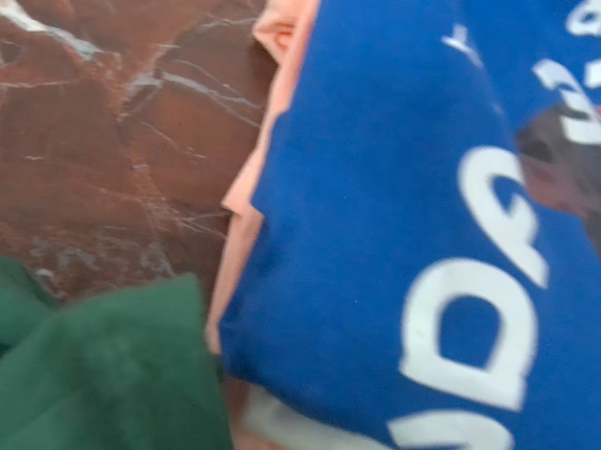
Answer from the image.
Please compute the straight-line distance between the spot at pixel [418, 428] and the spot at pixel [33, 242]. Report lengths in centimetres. Around 13.8 centimetres.
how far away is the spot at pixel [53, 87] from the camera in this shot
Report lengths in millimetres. Around 172 millimetres.
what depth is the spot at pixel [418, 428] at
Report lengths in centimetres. Around 10.2 centimetres.
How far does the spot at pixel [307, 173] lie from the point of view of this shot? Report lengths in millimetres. Around 116 millimetres.
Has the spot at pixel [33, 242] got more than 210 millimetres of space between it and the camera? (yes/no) No.
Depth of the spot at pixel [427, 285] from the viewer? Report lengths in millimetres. Around 102 millimetres.
